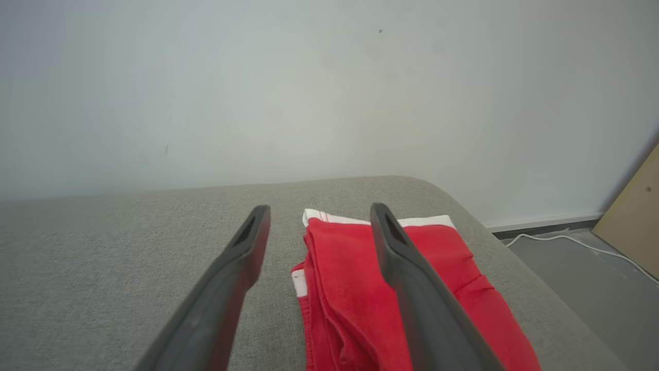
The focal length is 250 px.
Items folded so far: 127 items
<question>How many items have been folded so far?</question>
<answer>127 items</answer>
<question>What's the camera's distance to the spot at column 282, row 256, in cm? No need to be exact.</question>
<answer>Around 22cm.</answer>
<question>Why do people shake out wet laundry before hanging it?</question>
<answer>Shaking it out loosens wrinkles and helps it dry more evenly.</answer>
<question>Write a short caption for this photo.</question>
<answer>A gripper reaches toward a piece of red and white fabric on a grey surface.</answer>
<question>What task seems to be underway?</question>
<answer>Probably picking up or folding fabric</answer>
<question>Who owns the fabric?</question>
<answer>Can't tell from the photo</answer>
